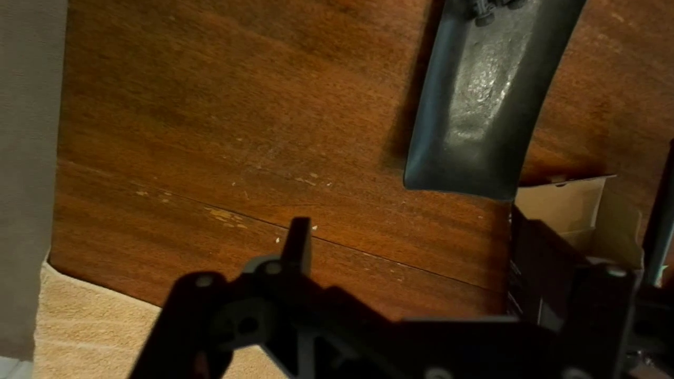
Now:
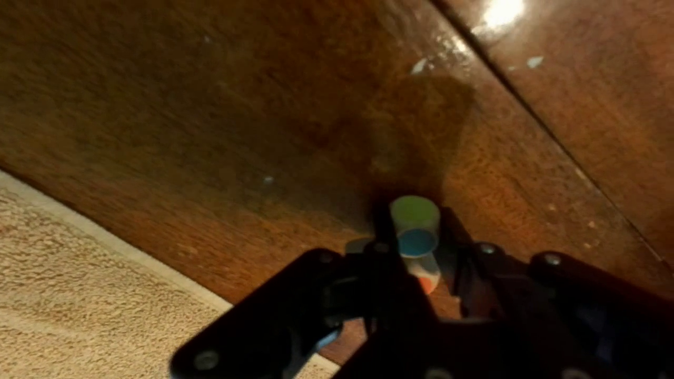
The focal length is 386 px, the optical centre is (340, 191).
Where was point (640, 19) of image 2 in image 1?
[339, 206]
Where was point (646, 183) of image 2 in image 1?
[398, 249]
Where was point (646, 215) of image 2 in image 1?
[413, 260]
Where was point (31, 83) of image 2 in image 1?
[163, 278]
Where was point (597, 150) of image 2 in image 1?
[364, 244]
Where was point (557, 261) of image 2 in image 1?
on the gripper
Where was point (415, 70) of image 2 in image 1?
[276, 241]
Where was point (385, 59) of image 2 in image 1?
[264, 241]
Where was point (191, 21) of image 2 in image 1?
[203, 249]
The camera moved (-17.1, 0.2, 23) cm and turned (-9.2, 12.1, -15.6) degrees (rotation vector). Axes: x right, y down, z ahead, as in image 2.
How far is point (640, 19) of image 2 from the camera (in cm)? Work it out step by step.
Same point in image 1: (339, 206)
Lens distortion: small
Corrected for the turn = (339, 206) rotated by (9.2, -12.1, 15.6) degrees = (261, 132)
Shift in x = 261 − 640 = -379 px
Pixels from centre = 261 − 340 = -79 px
Depth = (focal length × move right − pixels from centre × move ahead) ÷ shift = (386 × (-17.1) − (-79) × 23) ÷ (-379) = (-6600.6 − (-1817)) ÷ (-379) = -4783.6 ÷ (-379) = 12.6 cm
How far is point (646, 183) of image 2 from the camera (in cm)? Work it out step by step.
Same point in image 1: (398, 249)
Lens distortion: small
Corrected for the turn = (398, 249) rotated by (9.2, -12.1, 15.6) degrees = (308, 189)
Shift in x = 308 − 646 = -338 px
Pixels from centre = 308 − 340 = -32 px
Depth = (focal length × move right − pixels from centre × move ahead) ÷ shift = (386 × (-17.1) − (-32) × 23) ÷ (-338) = (-6600.6 − (-736)) ÷ (-338) = -5864.6 ÷ (-338) = 17.4 cm
